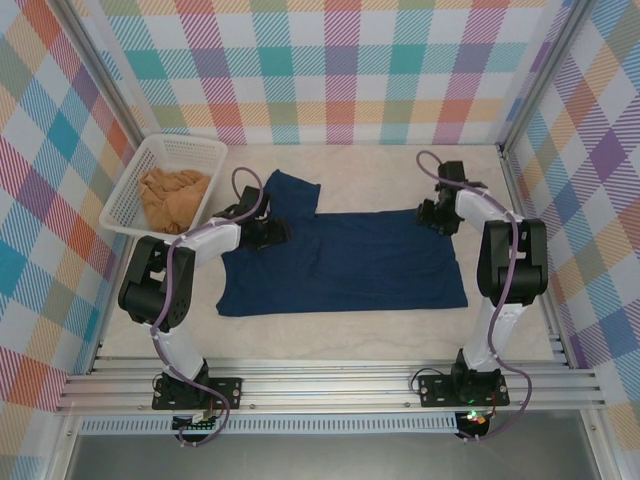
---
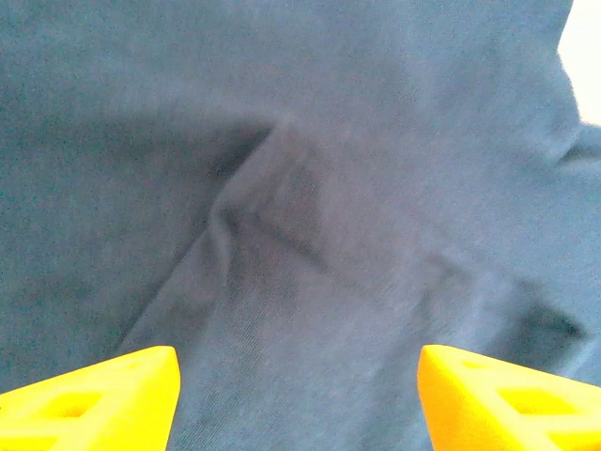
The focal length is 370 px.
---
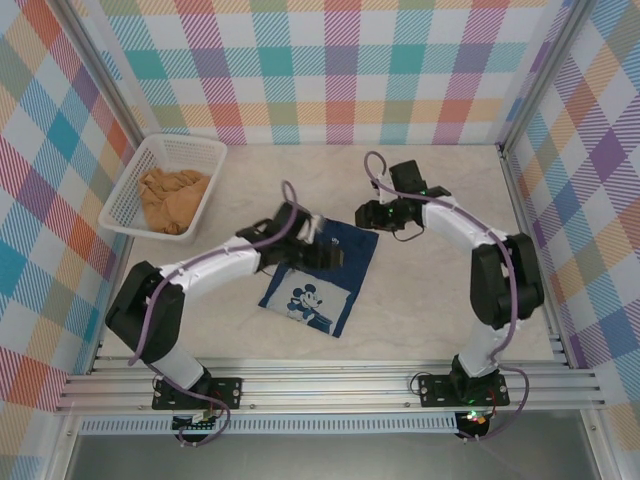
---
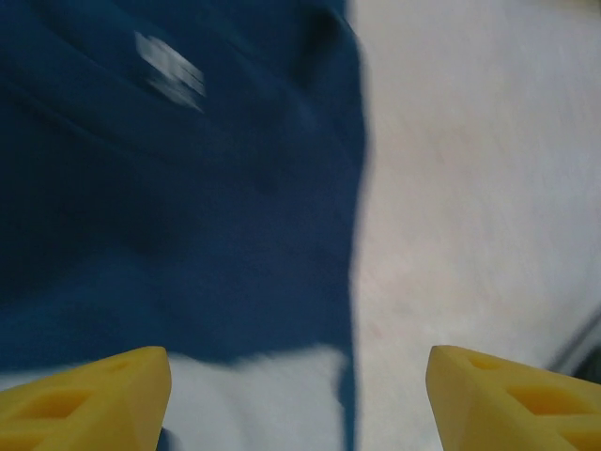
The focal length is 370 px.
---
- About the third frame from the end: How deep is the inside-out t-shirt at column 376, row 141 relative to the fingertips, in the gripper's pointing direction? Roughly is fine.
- 7 centimeters.
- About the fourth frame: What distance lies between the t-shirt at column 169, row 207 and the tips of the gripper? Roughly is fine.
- 10 centimeters.
